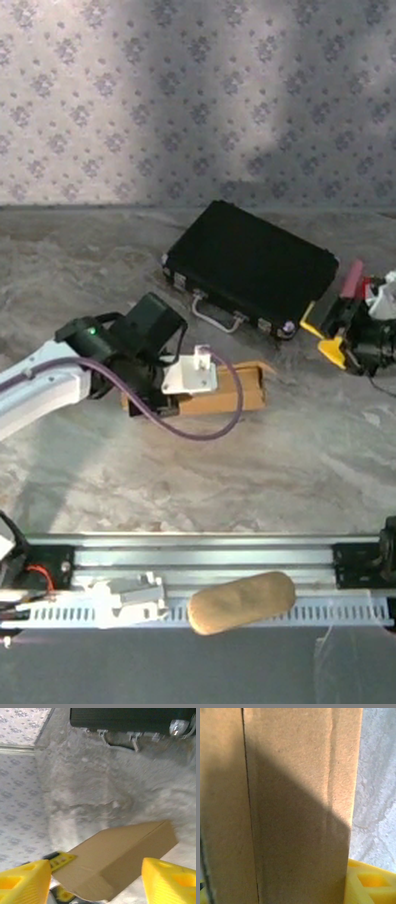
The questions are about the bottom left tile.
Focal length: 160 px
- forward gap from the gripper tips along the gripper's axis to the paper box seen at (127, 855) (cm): 9.4
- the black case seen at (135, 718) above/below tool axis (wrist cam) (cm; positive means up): +9.0
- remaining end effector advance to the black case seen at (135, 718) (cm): 20.6
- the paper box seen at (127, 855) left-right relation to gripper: right
